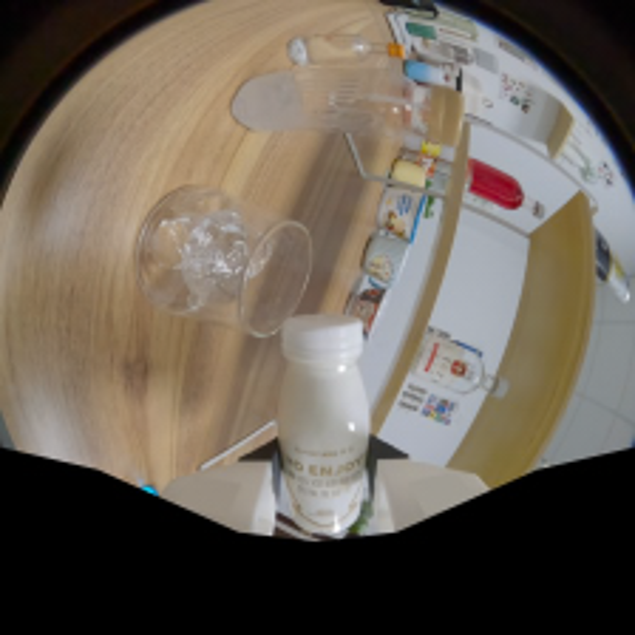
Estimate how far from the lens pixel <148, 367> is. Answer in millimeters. 146 mm
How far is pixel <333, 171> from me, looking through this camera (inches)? 11.2 in
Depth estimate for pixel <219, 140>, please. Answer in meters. 0.124 m
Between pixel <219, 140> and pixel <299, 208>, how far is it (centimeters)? 13.7 cm
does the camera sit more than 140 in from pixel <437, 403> no
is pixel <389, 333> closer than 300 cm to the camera yes
